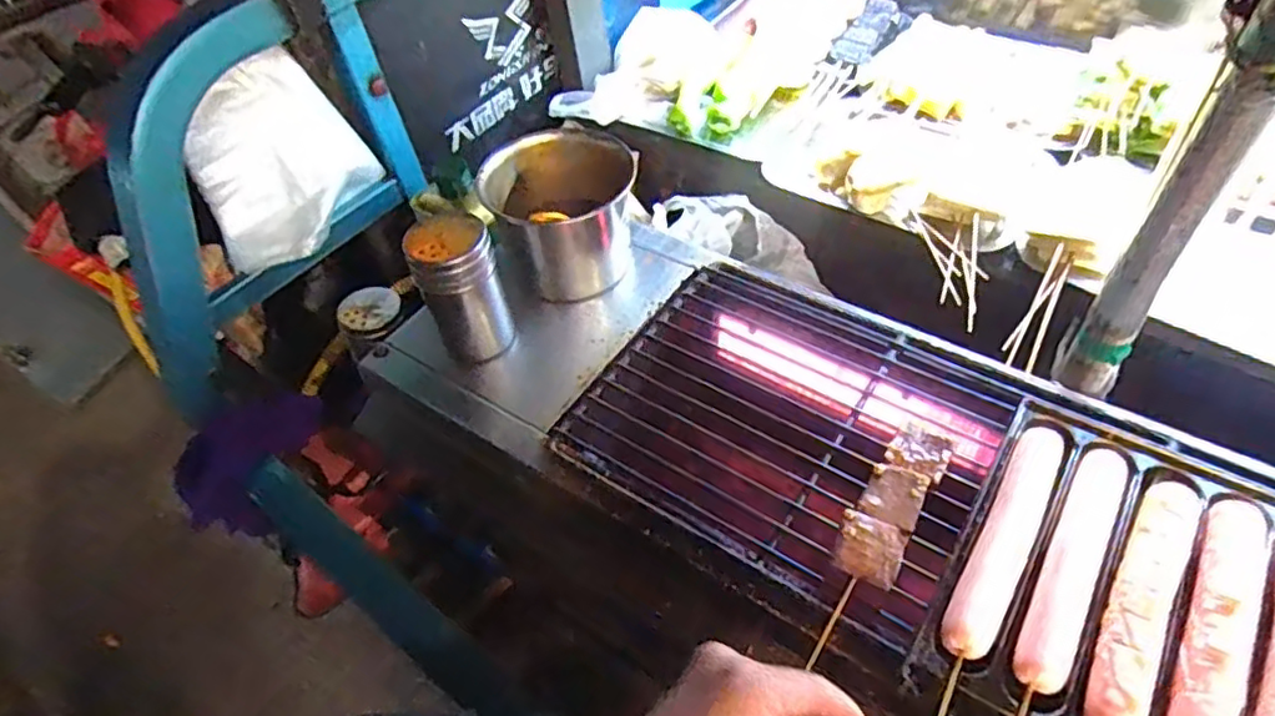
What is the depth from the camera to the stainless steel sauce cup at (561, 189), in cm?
65.4
